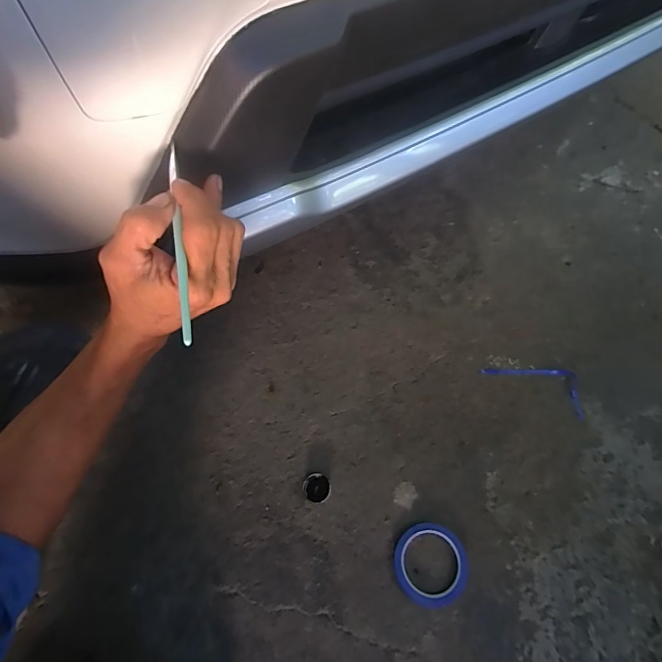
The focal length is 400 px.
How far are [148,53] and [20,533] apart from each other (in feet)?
1.143

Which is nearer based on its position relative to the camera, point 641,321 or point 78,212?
point 78,212

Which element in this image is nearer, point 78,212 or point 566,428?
point 78,212

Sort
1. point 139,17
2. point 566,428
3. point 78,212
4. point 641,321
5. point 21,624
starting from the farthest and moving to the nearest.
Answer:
point 641,321 > point 566,428 > point 21,624 > point 78,212 > point 139,17

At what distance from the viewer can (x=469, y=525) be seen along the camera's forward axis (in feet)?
1.922

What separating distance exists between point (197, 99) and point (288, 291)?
1.621 feet

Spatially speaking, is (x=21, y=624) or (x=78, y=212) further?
(x=21, y=624)

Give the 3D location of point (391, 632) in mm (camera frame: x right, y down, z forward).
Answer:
(79, 398, 527)

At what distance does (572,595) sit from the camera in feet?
1.802

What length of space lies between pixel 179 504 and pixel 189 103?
541mm

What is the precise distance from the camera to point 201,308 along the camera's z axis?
0.944ft

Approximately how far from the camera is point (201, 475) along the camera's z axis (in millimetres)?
610

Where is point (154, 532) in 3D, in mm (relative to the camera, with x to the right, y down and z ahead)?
(-256, 292, 578)

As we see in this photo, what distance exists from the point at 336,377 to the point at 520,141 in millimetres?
719

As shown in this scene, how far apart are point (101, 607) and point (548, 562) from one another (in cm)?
61.8

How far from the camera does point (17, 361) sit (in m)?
0.486

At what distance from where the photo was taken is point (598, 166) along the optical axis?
90.2cm

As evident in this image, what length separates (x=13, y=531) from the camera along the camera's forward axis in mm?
300

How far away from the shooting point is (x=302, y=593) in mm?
546

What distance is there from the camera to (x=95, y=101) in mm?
246

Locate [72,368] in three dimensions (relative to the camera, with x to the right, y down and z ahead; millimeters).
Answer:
(-201, 29, 310)

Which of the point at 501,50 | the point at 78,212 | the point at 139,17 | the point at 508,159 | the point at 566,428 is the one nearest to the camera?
the point at 139,17

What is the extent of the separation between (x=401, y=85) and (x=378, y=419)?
0.468 metres
